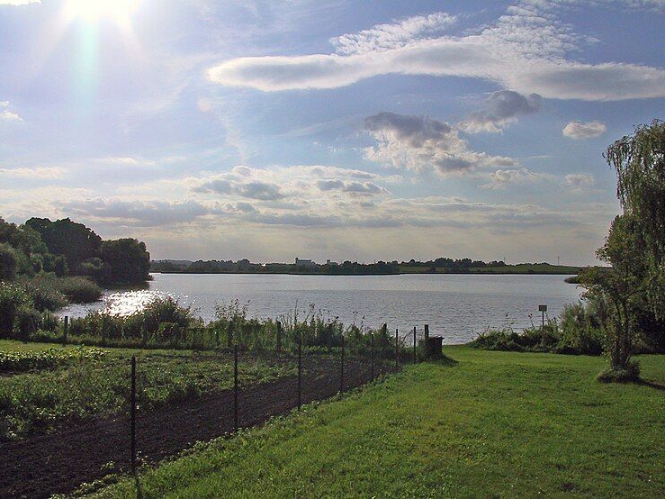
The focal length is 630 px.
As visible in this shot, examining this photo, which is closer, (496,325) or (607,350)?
(607,350)

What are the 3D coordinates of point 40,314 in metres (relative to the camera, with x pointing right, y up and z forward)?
(-13.68, -3.05, 29.61)

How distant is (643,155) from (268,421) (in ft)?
54.5

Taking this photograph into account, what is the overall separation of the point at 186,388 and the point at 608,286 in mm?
12958

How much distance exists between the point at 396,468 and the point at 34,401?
639 cm

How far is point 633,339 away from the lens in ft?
62.9

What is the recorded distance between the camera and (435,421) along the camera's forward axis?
10.9 metres

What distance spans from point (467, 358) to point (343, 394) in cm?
1421

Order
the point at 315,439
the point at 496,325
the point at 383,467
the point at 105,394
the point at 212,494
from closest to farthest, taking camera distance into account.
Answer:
the point at 212,494 → the point at 383,467 → the point at 315,439 → the point at 105,394 → the point at 496,325

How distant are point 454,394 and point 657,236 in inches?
391

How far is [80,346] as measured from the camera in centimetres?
2420

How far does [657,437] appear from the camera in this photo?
10488 millimetres

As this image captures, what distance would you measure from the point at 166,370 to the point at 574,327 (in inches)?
988

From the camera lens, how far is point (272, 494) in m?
6.69

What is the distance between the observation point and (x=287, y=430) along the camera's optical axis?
9.70m

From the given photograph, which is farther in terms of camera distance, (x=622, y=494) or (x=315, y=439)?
(x=315, y=439)

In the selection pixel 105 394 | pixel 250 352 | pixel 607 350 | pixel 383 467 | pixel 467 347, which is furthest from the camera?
pixel 467 347

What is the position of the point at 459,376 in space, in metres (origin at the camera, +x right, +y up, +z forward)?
(3.67, -3.66, 18.37)

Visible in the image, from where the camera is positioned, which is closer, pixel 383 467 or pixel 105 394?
pixel 383 467

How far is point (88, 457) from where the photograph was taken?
26.3 ft

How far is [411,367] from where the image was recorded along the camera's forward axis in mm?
20290

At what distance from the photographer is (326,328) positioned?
26.4 metres

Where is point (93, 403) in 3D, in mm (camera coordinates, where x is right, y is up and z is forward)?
(-4064, -2621, 10751)
